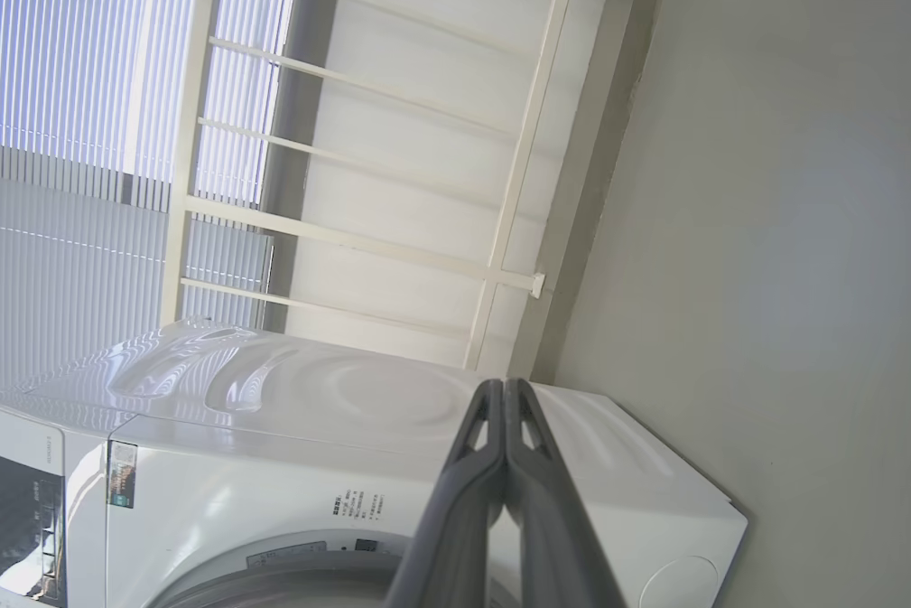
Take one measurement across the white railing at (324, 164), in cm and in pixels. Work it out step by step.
Actual size: about 81.8 cm
Endpoints: (174, 152), (522, 182)
Size in the image = sqrt((522 - 174)^2 + (182 - 152)^2) = 349 px
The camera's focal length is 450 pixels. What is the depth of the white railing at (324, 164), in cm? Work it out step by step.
Distance = focal length * actual size / size in the image = 450 * 81.8 / 349 = 105.5 cm
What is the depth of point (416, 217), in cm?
118.5
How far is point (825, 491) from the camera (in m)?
0.452
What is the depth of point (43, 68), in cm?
110.3
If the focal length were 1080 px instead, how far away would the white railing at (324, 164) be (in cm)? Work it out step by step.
Distance = focal length * actual size / size in the image = 1080 * 81.8 / 349 = 253.1 cm
